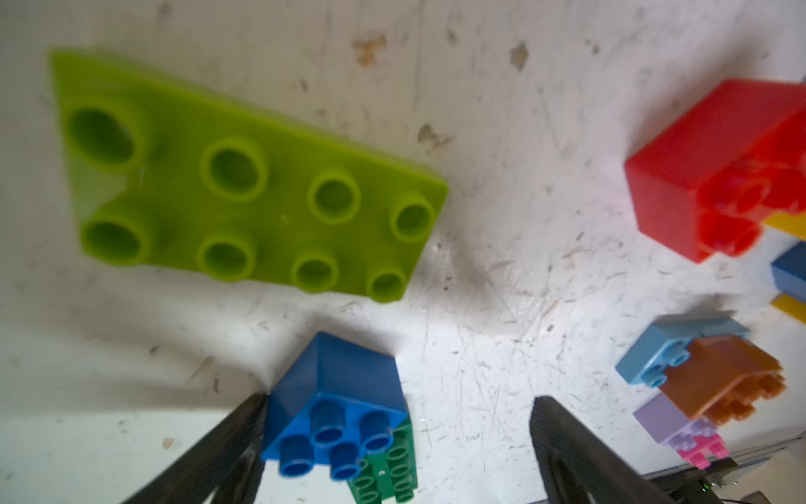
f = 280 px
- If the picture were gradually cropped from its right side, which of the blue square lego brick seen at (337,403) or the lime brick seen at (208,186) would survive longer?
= the lime brick
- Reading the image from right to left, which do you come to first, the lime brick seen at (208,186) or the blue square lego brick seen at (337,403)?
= the blue square lego brick
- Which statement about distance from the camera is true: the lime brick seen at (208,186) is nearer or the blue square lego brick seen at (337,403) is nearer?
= the lime brick is nearer
